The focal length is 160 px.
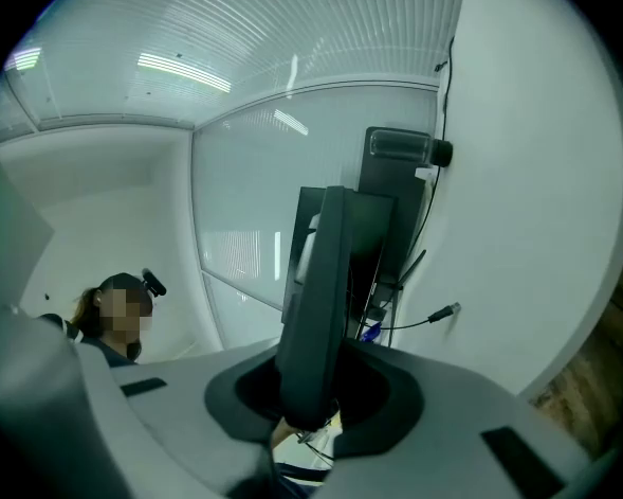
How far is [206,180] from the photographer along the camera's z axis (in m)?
1.052

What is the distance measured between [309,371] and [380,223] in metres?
0.499

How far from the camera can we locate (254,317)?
4.008 feet

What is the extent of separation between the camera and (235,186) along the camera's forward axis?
92.8cm

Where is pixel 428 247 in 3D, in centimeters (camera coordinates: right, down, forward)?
(30.9, -0.8, 36.4)

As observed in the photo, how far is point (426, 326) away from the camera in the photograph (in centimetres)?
24.8

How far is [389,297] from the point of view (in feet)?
2.038

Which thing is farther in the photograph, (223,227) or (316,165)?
(223,227)

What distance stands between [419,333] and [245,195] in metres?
1.019

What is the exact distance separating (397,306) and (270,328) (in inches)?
39.85

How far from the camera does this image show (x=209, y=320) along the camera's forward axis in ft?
5.640

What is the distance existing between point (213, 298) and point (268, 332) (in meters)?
0.762

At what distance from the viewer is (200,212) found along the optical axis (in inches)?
46.75

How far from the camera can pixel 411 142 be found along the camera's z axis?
1.004 feet

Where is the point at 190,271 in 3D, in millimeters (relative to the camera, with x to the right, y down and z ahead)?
(-1384, 244, 1581)

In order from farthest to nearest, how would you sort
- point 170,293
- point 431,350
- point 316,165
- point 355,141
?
point 170,293 → point 316,165 → point 355,141 → point 431,350

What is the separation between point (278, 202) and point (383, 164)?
53.1 cm

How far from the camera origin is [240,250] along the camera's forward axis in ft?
3.466

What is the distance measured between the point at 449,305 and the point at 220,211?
4.178 feet

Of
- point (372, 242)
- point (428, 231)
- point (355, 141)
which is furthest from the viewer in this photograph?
point (355, 141)

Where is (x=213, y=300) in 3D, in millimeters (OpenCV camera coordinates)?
(-1055, 535, 1514)

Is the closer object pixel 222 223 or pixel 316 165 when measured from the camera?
pixel 316 165

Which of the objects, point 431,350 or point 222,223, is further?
point 222,223
